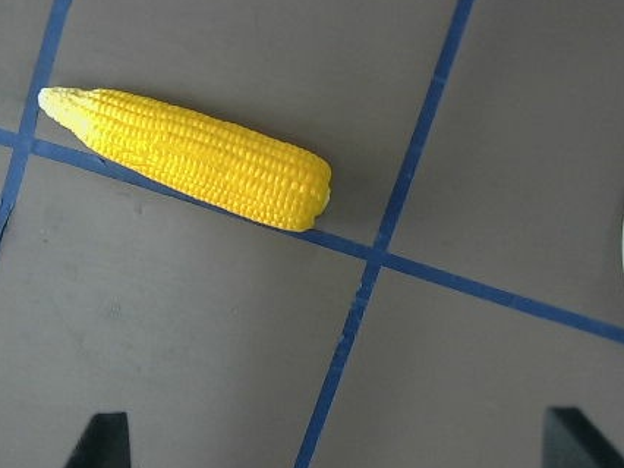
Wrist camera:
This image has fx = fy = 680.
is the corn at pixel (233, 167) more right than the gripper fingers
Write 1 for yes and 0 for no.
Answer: 0
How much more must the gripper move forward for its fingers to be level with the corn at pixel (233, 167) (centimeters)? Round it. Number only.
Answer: 24
